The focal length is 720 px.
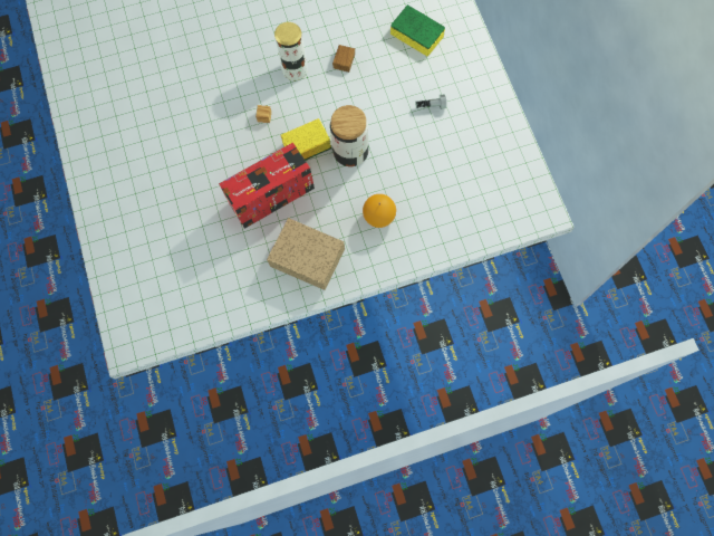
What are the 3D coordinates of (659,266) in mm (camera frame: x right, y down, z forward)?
(1009, -6, 2349)

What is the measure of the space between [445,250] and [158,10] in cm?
82.0

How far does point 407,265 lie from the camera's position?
4.553 ft

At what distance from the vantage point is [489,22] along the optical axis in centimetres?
228.5

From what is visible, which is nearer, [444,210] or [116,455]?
[444,210]

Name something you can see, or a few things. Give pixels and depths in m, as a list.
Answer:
- block (344,58): 1.501 m
- box (268,184): 1.340 m
- jar (349,135): 1.329 m
- sponge (308,139): 1.429 m

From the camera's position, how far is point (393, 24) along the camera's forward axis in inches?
59.49

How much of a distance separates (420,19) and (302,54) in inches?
10.62

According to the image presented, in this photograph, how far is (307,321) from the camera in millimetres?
2326

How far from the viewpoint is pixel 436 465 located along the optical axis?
2.181 metres

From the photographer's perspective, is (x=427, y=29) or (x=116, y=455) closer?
(x=427, y=29)

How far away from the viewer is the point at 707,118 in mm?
1313

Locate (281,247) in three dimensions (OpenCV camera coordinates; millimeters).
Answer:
(-142, -39, 1355)

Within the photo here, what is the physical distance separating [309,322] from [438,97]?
1046mm

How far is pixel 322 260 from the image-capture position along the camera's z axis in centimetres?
134.5

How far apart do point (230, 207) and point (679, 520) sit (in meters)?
1.651

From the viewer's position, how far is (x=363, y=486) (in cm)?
216.9

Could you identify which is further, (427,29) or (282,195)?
(427,29)
